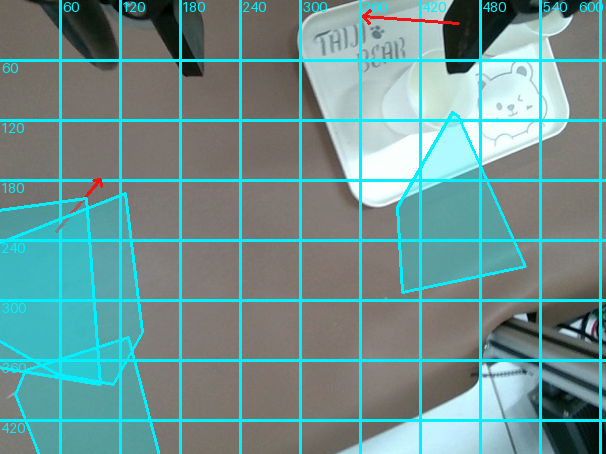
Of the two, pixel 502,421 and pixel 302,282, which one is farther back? Pixel 502,421 is deeper.
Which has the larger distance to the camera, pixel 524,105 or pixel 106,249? Pixel 524,105 is more distant.
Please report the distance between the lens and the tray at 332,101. The depth is 44.2 centimetres.
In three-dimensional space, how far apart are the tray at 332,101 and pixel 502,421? I get 44.4 centimetres.
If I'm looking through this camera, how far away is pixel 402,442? Close to 48.2 centimetres.
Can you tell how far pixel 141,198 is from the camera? I'd estimate 40.1 centimetres.
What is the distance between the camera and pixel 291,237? 43.7 centimetres or so.
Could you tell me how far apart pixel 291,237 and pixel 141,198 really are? I'd say 15.7 centimetres.
